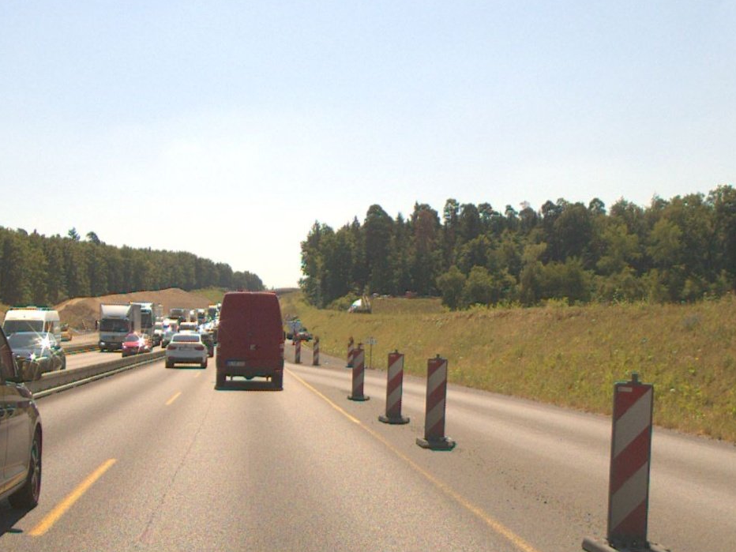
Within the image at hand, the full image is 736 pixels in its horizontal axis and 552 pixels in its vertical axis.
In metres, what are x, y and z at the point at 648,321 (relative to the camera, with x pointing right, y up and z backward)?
(9.34, -1.46, -43.45)

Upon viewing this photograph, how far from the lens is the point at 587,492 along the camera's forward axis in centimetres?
1276

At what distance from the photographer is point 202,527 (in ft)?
32.6

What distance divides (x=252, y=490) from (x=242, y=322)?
23.1 m

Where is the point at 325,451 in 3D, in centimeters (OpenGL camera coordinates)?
(-56, -220, -1678)

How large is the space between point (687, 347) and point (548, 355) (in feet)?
39.1

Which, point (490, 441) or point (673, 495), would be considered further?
point (490, 441)

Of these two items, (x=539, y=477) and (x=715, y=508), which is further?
(x=539, y=477)

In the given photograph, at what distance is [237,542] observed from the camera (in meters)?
9.25

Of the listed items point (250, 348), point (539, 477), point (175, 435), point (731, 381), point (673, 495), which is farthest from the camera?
point (250, 348)

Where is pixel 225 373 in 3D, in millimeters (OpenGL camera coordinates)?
(-4097, -2690, -36434)

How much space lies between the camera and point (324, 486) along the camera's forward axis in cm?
1293

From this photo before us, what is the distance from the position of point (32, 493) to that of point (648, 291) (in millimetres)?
36718

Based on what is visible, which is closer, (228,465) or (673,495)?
(673,495)

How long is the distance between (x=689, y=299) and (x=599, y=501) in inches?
1332

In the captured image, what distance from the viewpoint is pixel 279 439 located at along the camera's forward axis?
18208 millimetres

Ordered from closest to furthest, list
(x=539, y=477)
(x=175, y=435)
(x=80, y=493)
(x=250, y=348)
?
(x=80, y=493) < (x=539, y=477) < (x=175, y=435) < (x=250, y=348)

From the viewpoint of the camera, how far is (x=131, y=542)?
30.0 feet

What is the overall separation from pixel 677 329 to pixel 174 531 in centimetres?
3135

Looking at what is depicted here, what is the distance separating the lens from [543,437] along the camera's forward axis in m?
19.7

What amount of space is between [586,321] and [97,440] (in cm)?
3536

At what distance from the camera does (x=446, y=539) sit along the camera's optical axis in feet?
31.6

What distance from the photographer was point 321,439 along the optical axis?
18395 mm
